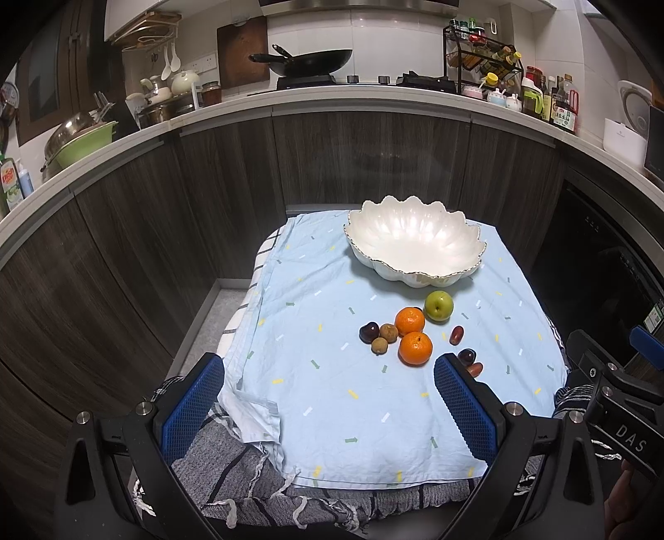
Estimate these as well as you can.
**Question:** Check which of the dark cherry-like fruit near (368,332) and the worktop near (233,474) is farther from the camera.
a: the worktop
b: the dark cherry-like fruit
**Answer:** b

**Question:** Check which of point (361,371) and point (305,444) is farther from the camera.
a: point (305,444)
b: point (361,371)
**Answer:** b

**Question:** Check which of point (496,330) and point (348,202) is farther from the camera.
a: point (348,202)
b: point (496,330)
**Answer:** a

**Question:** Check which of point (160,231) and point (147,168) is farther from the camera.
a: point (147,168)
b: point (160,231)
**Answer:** b

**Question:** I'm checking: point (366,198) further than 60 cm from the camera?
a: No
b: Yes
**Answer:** b

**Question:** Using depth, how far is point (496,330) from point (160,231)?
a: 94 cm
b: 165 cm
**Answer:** a

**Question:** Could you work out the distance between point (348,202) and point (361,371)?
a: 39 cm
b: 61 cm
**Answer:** b

